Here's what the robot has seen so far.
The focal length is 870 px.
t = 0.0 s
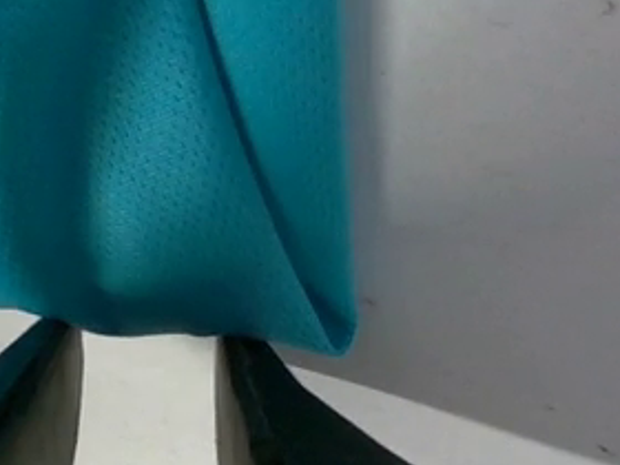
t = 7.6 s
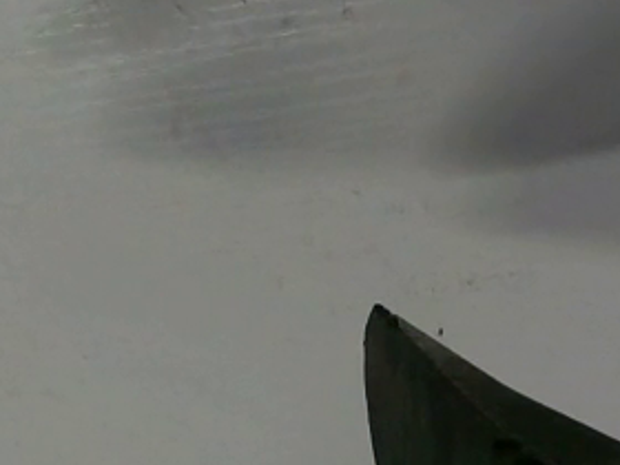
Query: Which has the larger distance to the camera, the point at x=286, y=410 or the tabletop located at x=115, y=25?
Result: Comparing how far the point at x=286, y=410 and the tabletop located at x=115, y=25 are from the camera, the farther is the point at x=286, y=410.
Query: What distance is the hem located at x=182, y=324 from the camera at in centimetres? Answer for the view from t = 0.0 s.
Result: By my estimate, the hem located at x=182, y=324 is 13.1 cm from the camera.
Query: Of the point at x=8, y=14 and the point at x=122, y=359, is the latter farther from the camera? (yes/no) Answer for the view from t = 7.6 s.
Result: yes
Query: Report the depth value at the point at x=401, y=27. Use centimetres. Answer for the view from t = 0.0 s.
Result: The camera sees the point at x=401, y=27 at a depth of 9.7 cm.
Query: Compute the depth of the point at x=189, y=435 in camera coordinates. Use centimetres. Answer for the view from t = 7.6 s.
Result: The camera is separated from the point at x=189, y=435 by 26.9 cm.
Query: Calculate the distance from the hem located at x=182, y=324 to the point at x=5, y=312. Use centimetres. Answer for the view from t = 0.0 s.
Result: The point at x=5, y=312 lies at a distance from the hem located at x=182, y=324 of about 6.3 cm.
